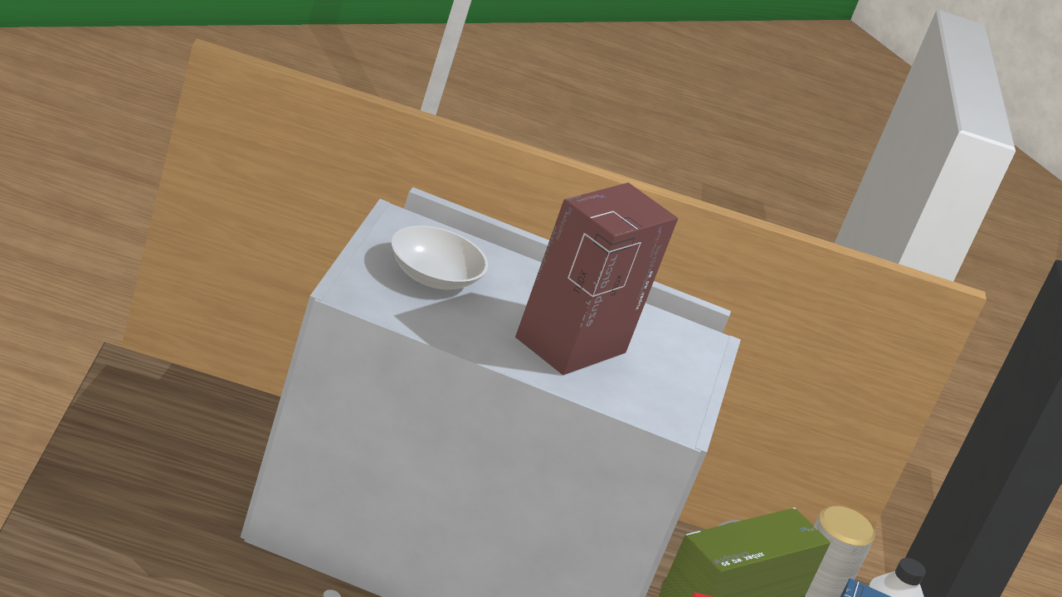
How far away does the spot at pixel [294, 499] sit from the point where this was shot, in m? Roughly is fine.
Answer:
2.1
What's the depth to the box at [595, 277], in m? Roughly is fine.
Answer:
1.9
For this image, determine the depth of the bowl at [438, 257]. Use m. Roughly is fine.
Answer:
2.1
